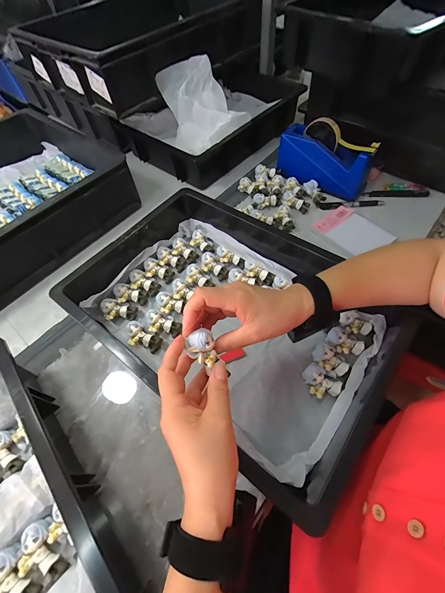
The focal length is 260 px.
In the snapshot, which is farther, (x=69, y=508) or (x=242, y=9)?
(x=242, y=9)

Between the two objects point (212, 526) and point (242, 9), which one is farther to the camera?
point (242, 9)

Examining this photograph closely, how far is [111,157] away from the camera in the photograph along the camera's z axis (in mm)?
539

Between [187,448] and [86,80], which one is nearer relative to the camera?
[187,448]

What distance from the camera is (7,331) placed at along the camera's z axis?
0.463 meters

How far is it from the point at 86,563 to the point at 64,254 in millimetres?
486

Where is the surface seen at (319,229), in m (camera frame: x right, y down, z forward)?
(0.189, -0.130, 0.516)

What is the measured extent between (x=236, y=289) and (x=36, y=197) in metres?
0.555

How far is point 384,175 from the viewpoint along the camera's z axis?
552mm

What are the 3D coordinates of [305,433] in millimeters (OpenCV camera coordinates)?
(108, 179, 346)

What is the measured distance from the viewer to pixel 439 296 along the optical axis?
30.5 centimetres

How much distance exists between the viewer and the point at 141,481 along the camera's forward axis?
33.2 centimetres

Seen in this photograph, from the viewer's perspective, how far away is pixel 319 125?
506 millimetres

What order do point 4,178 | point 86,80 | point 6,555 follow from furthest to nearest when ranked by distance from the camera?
1. point 4,178
2. point 86,80
3. point 6,555

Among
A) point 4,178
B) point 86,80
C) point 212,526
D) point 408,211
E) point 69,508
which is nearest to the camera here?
point 212,526

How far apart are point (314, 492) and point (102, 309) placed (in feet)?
1.283

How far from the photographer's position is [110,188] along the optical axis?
1.792ft

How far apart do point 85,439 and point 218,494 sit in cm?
24.9

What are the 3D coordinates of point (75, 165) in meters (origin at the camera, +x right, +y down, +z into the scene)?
(-0.348, -0.311, 0.628)

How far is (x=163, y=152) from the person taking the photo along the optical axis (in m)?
0.634

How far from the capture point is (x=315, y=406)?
0.363 meters

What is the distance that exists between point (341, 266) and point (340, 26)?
1.287 feet

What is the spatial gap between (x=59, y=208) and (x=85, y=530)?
0.470m
